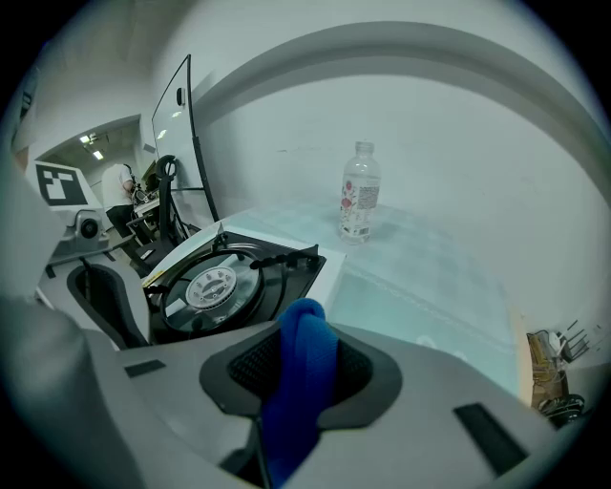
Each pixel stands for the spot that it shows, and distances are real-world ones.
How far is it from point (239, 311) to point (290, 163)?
2.675 feet

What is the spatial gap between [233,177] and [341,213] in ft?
3.515

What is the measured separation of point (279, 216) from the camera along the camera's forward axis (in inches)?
20.70

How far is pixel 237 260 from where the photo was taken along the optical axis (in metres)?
0.192

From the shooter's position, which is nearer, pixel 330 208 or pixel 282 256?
pixel 282 256

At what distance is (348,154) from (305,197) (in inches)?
13.17

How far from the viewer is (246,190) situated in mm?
1020

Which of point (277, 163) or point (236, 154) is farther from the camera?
point (236, 154)

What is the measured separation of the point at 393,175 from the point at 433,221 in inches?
10.70

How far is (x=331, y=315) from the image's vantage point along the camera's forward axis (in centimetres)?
21.0

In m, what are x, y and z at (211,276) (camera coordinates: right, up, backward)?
(-0.126, -0.036, -0.172)

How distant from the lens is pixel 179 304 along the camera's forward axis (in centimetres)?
13.1

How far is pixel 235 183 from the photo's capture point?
3.438 ft

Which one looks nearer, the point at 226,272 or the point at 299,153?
the point at 226,272

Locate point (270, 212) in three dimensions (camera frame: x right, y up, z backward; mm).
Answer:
(-140, 149, -563)

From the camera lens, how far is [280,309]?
0.129m

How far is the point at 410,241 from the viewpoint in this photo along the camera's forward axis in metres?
0.364
